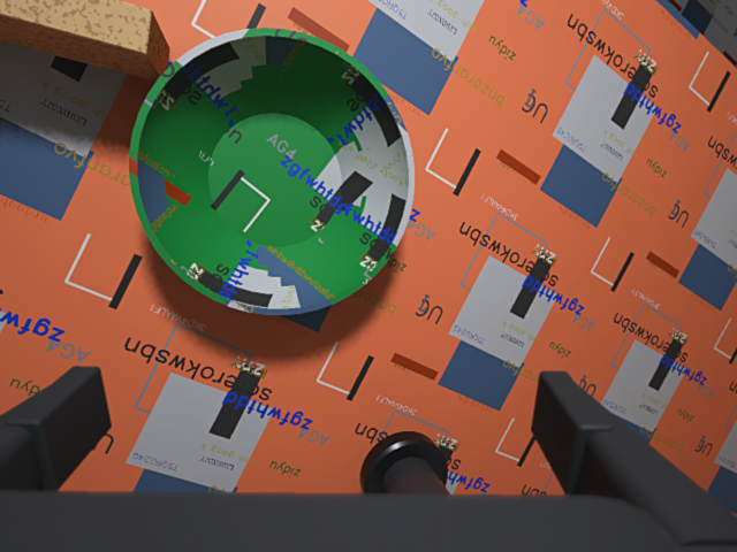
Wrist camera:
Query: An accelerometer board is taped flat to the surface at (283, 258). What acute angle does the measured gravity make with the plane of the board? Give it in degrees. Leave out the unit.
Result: 43
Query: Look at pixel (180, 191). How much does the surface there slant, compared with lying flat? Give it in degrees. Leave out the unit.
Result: 50
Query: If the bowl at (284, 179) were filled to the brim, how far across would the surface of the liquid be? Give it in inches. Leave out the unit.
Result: 7.6
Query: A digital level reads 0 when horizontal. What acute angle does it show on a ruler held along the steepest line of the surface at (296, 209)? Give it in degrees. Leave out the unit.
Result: 0
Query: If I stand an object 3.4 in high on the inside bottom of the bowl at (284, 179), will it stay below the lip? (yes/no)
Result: no
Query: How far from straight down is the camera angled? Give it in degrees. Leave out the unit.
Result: 19
